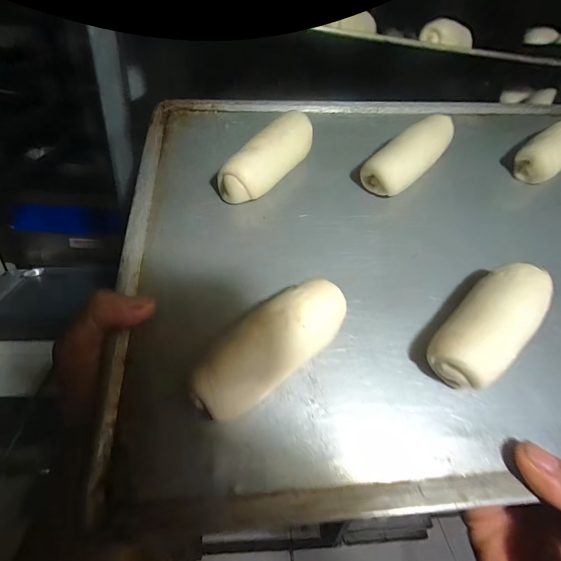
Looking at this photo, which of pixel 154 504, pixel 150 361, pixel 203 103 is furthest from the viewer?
pixel 203 103

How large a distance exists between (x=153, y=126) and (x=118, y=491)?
275mm

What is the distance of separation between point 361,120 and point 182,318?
0.848 feet

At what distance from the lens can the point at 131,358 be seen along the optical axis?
190mm

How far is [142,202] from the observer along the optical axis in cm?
24.8

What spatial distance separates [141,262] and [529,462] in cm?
24.7

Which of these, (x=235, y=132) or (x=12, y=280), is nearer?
(x=235, y=132)

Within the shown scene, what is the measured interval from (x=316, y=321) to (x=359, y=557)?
4.344ft

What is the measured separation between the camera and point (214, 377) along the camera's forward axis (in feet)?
0.509

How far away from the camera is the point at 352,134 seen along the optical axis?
1.065 ft

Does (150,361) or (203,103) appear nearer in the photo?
(150,361)

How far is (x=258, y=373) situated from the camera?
0.162 m

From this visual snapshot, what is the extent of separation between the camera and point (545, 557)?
0.556 ft

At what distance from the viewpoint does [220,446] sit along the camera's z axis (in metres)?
0.168

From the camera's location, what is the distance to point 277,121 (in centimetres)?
25.9

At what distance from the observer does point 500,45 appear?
1.539 ft

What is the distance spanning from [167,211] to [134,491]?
0.586 feet

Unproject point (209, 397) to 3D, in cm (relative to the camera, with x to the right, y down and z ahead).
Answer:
(-3.3, 5.4, 15.3)

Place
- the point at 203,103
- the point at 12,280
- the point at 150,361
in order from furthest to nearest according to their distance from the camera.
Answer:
the point at 12,280 > the point at 203,103 > the point at 150,361

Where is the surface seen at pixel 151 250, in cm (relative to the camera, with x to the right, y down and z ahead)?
(-9.0, -2.1, 23.1)

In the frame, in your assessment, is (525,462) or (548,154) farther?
(548,154)

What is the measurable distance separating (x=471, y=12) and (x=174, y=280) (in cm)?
59.7

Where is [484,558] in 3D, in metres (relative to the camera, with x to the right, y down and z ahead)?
(0.118, 0.161, 0.191)
